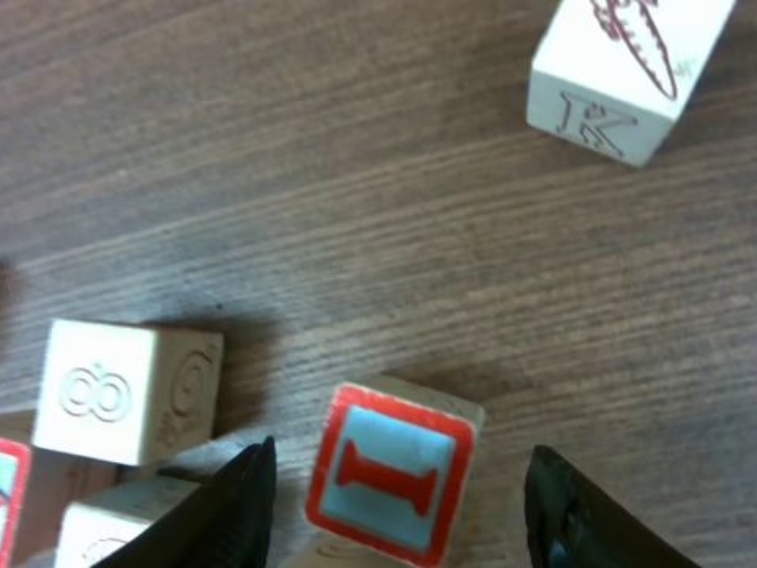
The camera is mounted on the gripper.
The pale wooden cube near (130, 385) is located 6.6cm from the end effector's fingertips.
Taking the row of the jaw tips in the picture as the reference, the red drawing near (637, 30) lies above it.
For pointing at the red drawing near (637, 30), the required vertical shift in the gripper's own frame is up.
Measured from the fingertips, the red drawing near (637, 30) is 9.9cm away.
